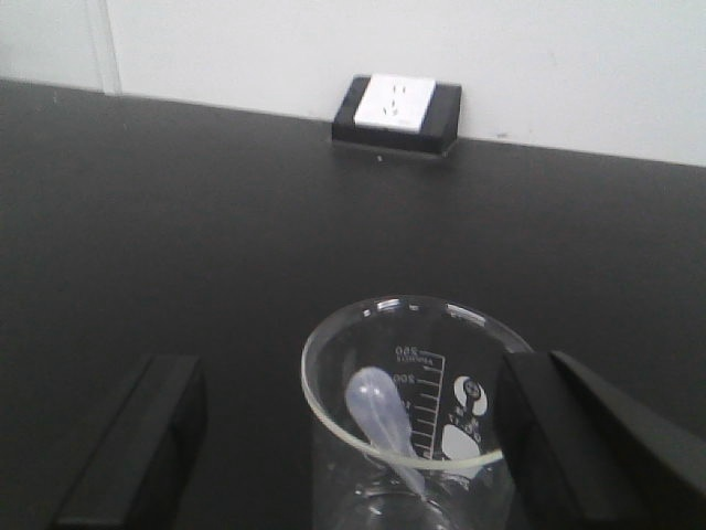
The real-world distance between pixel <66, 351> and pixel <238, 388> is approximately 111 millimeters.
Pixel <598, 40> is at a depth of 620 millimeters.
For pixel <67, 345> versus pixel <363, 499>, the deeper object is pixel <67, 345>.
